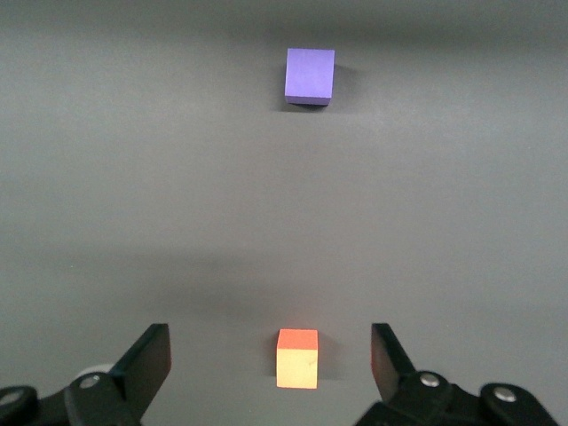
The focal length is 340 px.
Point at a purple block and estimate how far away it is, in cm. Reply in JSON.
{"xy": [311, 74], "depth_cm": 44.8}
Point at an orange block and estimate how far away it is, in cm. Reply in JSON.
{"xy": [297, 358], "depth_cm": 50.0}
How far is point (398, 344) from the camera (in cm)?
12.7
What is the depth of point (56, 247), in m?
0.56
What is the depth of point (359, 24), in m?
0.48
